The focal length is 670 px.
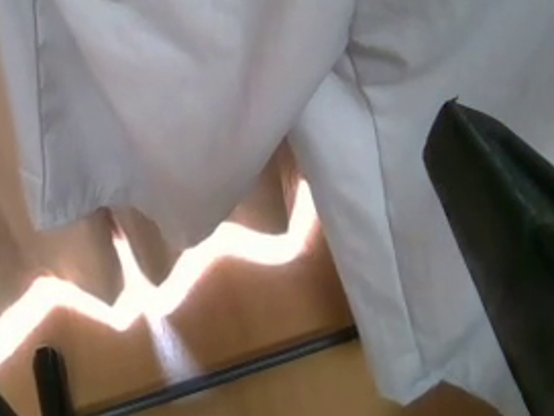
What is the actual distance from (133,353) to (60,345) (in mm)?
106

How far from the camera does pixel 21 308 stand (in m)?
0.86

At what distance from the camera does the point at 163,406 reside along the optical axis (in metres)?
0.86

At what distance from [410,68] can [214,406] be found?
0.63m

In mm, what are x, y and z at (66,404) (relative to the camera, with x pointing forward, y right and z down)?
(837, -273, 258)

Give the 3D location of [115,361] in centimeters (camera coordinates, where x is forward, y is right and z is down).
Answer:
(88.8, -22.1, 21.1)

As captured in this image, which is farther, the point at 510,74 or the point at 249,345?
the point at 249,345

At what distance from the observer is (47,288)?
0.87 m

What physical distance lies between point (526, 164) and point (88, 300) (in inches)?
33.14

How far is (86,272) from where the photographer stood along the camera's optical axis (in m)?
0.86

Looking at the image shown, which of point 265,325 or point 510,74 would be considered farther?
point 265,325

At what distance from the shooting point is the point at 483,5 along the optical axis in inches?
12.37

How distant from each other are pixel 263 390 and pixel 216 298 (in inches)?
5.65

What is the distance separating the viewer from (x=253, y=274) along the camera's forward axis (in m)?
0.97

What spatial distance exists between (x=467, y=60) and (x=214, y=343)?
650mm

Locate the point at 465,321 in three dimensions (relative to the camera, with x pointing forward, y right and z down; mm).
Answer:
(481, 121, 75)

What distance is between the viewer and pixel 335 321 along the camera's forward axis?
3.058ft

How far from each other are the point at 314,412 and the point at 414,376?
36.0cm

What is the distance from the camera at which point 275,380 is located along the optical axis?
34.77 inches

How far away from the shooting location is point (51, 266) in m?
0.84
